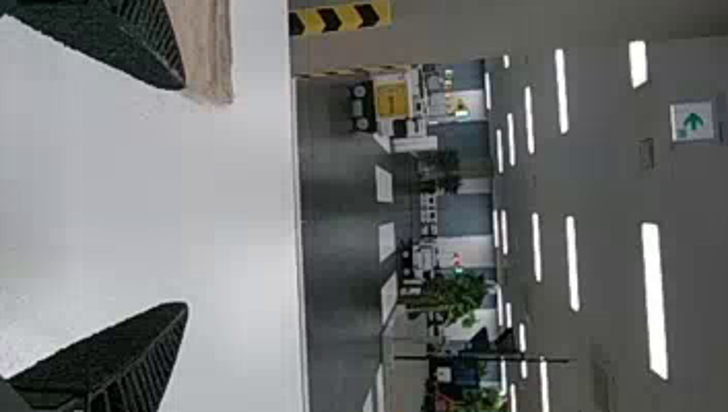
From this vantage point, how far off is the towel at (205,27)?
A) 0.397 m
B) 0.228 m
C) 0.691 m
A

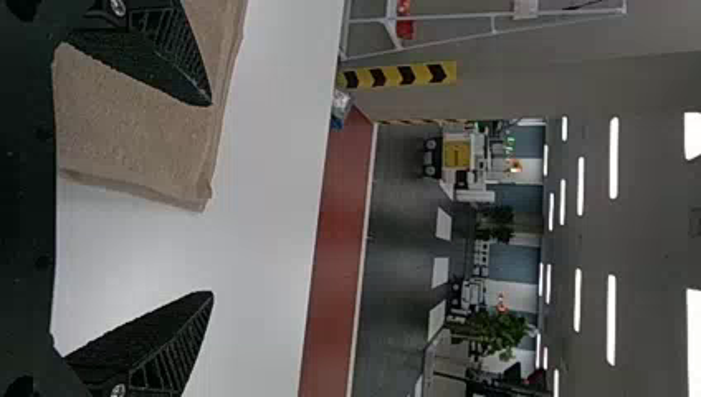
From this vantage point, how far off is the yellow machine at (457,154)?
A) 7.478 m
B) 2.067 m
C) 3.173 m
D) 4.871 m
D

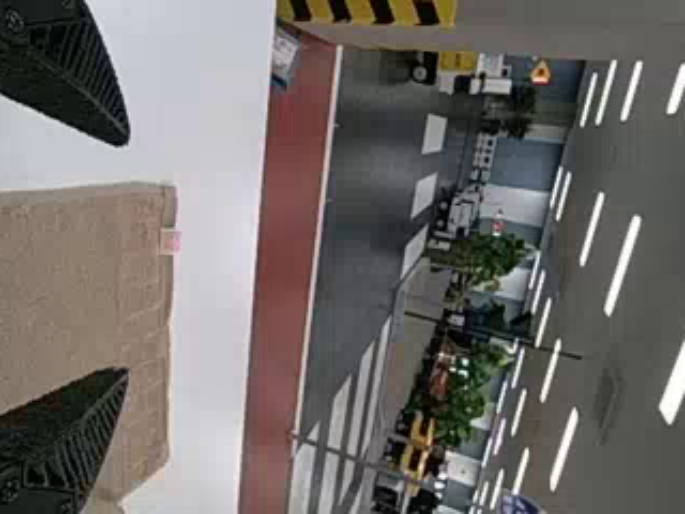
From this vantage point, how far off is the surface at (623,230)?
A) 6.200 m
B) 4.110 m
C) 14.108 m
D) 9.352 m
A

